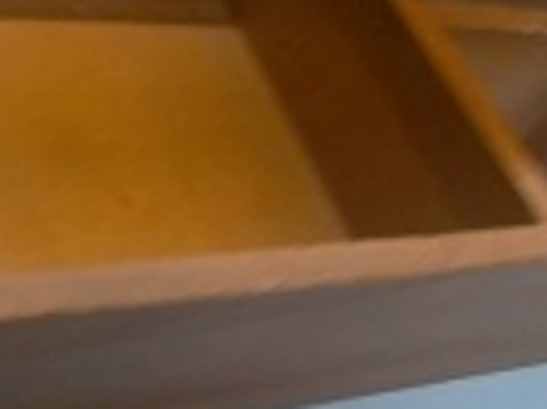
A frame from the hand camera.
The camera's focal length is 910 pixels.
> Estimate the real-world distance between pixel x=528, y=273 and pixel x=260, y=369. In inches, please.
2.0 in
> Does pixel x=219, y=269 or pixel x=290, y=114 sit farther from the camera?
Pixel x=290, y=114
> Camera-to-pixel x=528, y=273 range? In inches, please.
6.8 in
> distance camera pixel x=336, y=202
In inches, please.
8.8 in
> Looking at this photo, what's the depth of pixel x=340, y=52? In inches, please.
8.7 in
> Quick one: depth of pixel x=114, y=256? In inches, please.
7.5 in
